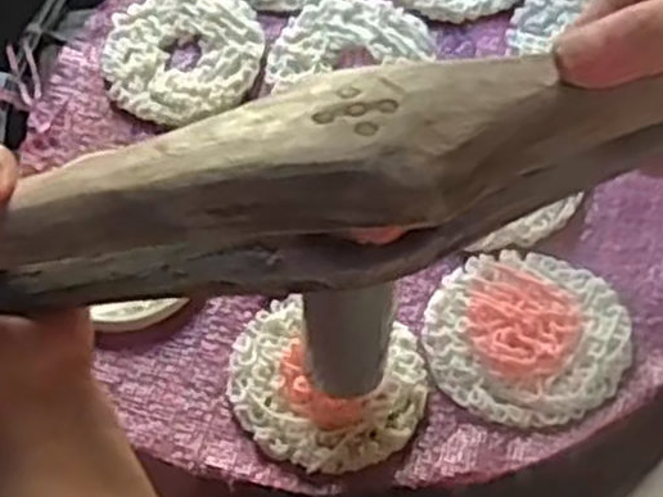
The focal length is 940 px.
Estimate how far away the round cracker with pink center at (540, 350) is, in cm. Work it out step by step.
Endpoints: (420, 339), (633, 339)
Real size ~ 8.8 cm
Size in the image = 633 - 420 = 213 px
Distance = focal length * real size / size in the image = 940 * 8.8 / 213 = 38.8 cm
